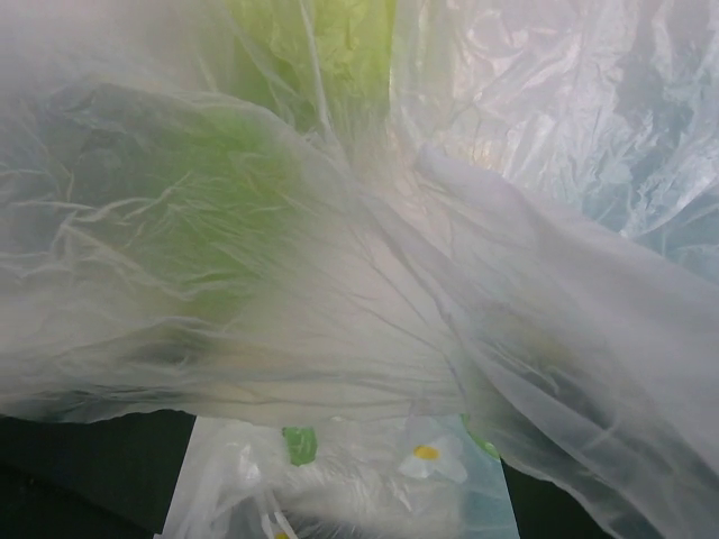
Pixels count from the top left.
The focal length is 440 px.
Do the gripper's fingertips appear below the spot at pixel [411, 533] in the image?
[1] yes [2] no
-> 2
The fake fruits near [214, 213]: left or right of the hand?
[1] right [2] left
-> 2
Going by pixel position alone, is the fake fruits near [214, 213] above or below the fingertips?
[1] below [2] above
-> 2
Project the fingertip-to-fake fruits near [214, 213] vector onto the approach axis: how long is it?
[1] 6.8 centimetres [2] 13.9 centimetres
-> 1
